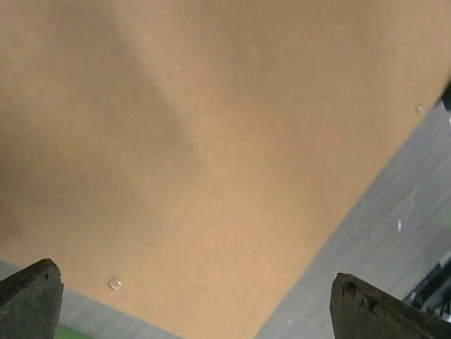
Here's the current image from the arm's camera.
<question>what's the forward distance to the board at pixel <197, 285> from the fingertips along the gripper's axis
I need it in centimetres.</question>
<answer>4.2 centimeters</answer>
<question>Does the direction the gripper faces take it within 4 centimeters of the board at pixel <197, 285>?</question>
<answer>No</answer>
